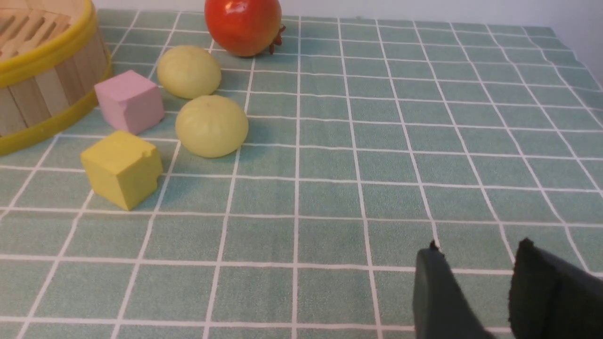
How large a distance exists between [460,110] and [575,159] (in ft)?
0.35

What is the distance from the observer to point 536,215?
0.32 metres

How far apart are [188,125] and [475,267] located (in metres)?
0.23

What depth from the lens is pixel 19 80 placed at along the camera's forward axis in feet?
1.02

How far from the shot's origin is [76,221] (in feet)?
0.95

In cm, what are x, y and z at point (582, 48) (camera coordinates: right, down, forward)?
(38.2, -18.1, 60.2)

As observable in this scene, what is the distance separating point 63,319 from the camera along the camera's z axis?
23.9 cm

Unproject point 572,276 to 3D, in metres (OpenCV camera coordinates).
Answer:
(0.058, 0.022, 0.095)

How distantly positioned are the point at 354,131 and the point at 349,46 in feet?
0.54

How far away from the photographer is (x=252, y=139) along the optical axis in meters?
0.37

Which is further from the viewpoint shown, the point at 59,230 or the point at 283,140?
the point at 283,140

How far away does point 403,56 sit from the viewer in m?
0.50

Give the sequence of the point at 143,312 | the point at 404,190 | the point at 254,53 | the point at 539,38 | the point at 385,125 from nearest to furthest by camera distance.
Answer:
the point at 143,312 → the point at 404,190 → the point at 385,125 → the point at 254,53 → the point at 539,38

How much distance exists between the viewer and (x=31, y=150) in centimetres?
33.8

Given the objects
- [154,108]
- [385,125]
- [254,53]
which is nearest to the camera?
[154,108]

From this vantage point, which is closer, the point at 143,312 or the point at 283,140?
the point at 143,312

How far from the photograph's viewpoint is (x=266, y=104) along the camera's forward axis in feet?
1.34

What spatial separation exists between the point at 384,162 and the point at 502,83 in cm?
20.1

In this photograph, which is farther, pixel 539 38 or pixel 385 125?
pixel 539 38

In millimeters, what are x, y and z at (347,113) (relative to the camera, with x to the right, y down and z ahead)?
(36, -61, 406)

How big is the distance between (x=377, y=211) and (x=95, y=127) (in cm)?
24.6

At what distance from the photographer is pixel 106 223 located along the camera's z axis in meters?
0.29

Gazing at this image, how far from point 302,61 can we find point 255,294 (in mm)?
293
